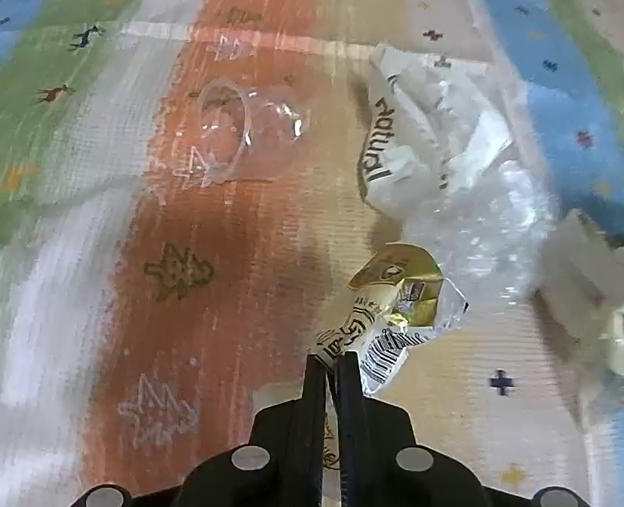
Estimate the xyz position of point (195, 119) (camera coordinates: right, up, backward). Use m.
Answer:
(-0.088, 0.100, -0.329)

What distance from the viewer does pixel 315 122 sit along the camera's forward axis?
1.125 ft

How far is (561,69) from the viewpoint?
443 mm

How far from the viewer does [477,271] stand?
0.228 meters

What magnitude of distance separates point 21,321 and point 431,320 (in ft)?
0.753

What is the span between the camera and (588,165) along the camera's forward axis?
367 millimetres

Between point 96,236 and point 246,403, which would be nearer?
point 246,403

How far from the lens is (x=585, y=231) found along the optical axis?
9.33 inches

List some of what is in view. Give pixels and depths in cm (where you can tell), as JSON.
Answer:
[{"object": "clear plastic cup", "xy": [247, 130]}, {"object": "striped rug", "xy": [36, 181], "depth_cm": 28.5}, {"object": "crumpled gold wrapper", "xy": [398, 305], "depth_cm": 13.1}, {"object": "white printed wrapper", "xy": [398, 121], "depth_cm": 29.9}]

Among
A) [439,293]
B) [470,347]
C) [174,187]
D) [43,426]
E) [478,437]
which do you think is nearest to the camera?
[439,293]

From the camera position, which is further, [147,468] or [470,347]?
[470,347]

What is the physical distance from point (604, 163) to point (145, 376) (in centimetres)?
42.3

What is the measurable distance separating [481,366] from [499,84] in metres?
0.285

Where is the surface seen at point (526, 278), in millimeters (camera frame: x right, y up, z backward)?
(118, -13, -236)

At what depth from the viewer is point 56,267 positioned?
0.837 ft

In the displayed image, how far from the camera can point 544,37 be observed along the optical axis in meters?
0.474

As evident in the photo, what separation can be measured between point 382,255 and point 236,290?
14.3 cm

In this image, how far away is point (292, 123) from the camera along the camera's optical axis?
339 mm
